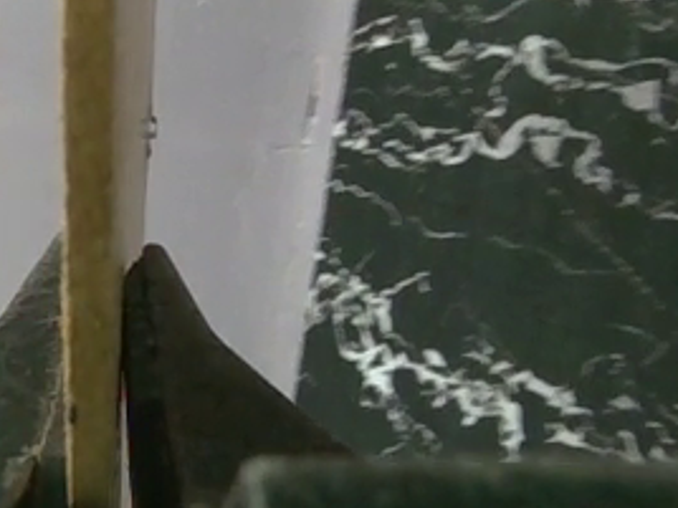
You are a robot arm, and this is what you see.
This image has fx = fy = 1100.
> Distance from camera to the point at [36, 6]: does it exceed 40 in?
nope
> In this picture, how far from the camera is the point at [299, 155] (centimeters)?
approx. 74.2 cm
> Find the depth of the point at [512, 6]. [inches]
approx. 22.9 in
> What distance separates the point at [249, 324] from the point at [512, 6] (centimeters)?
approx. 29.3 cm
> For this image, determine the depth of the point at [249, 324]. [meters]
approx. 0.759 m
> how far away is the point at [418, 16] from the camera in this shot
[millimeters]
approx. 651 mm
